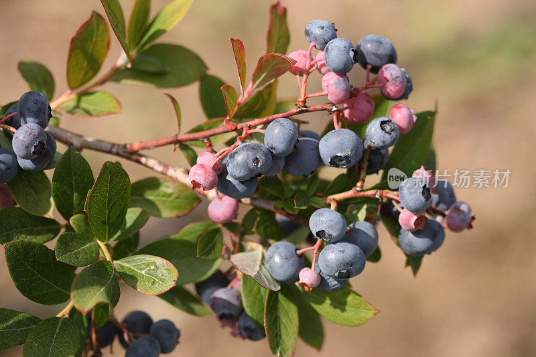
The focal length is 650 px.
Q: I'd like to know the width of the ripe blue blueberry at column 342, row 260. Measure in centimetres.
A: 1.3 centimetres
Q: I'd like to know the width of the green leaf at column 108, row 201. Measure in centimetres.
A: 1.1 centimetres
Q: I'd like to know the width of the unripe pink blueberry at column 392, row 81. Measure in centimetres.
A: 1.0 centimetres
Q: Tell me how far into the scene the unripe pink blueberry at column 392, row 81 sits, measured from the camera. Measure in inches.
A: 7.5 inches
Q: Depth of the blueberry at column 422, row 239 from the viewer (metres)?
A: 0.202 metres
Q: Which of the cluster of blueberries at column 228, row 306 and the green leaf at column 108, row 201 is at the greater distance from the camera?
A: the cluster of blueberries
